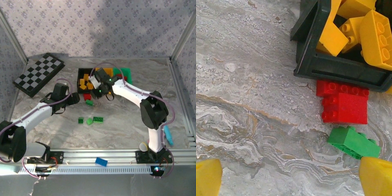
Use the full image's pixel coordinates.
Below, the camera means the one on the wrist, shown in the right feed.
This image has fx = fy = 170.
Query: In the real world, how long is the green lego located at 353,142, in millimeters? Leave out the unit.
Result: 57
